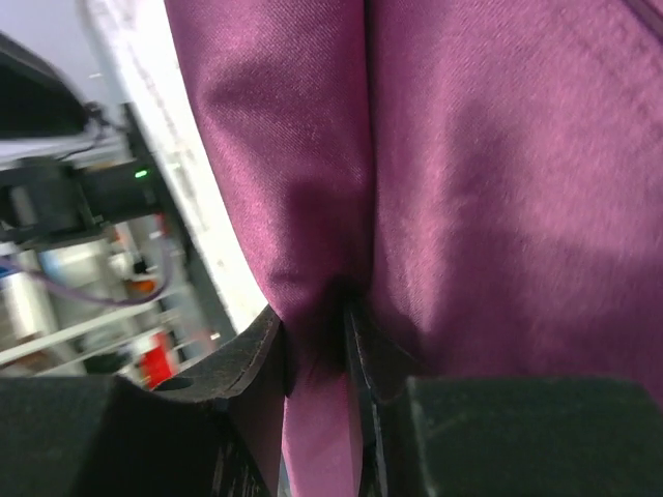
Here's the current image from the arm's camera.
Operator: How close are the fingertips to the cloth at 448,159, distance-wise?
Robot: approx 0.078 metres
